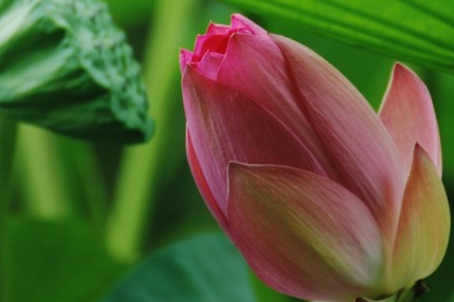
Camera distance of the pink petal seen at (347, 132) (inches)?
23.8 inches.
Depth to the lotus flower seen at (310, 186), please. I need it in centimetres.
59.5 centimetres.
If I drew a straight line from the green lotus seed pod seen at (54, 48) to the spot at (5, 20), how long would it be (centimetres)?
2.5 centimetres.
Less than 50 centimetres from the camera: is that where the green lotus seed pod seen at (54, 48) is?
No.
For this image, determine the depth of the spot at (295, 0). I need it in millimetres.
693 millimetres.
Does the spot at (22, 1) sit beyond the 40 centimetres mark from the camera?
Yes.
